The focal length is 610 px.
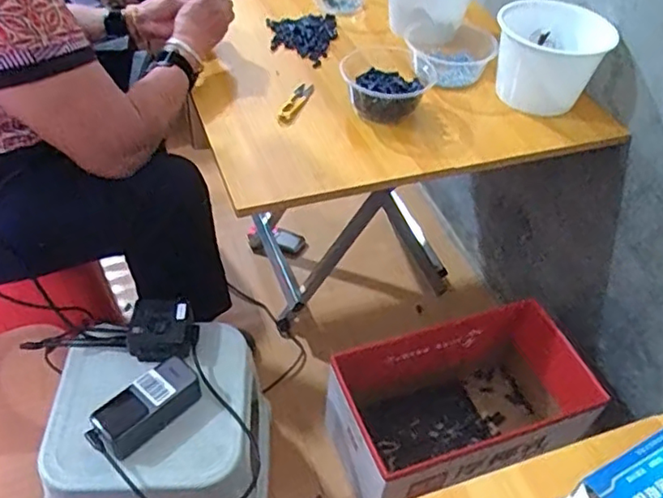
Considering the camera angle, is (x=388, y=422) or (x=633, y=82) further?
(x=388, y=422)

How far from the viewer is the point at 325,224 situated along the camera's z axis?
1387mm

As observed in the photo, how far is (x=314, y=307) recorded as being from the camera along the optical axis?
1275 millimetres

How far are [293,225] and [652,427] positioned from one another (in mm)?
950

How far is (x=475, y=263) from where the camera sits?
54.62 inches

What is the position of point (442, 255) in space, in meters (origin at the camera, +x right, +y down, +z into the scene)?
(0.263, 0.014, 1.453)

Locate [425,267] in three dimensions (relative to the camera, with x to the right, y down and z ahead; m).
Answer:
(0.196, 0.038, 1.277)

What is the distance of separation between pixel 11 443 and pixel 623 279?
1.072 meters

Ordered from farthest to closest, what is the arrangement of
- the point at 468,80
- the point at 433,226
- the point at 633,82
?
the point at 433,226 → the point at 468,80 → the point at 633,82

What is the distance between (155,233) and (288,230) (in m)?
0.509

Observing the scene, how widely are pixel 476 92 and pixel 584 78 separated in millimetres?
160

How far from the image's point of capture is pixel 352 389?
3.347ft

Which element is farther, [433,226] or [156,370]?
[433,226]

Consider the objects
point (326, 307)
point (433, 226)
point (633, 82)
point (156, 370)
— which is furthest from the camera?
point (433, 226)

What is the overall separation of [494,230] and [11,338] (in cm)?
99.5

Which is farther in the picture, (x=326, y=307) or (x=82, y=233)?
(x=326, y=307)

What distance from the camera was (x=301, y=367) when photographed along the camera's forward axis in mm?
1195

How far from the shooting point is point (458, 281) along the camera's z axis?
1.447 m

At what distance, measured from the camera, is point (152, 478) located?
745 millimetres

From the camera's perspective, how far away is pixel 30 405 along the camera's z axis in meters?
1.109

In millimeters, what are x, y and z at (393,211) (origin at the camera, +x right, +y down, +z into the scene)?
(122, -74, 1205)

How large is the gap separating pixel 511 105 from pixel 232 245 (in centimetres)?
72.2

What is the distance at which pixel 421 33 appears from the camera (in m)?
1.006
